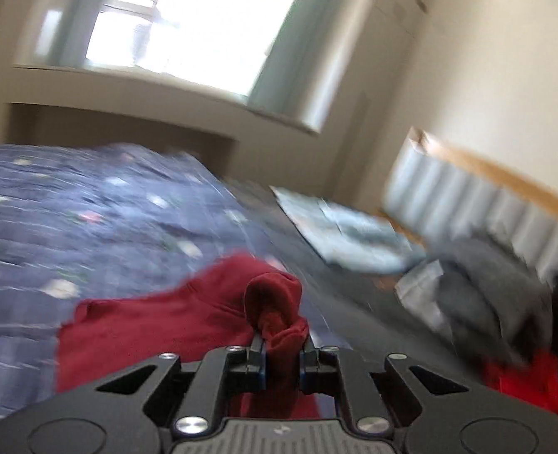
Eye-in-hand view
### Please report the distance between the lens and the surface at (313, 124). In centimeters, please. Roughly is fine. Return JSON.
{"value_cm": 194}

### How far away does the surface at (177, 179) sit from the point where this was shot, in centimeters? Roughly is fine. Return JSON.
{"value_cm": 93}

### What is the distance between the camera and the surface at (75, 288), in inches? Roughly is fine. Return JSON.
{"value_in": 14}

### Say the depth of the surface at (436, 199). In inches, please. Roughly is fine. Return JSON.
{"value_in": 55}

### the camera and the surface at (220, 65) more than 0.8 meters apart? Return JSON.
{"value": true}

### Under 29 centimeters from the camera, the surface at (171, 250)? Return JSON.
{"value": false}

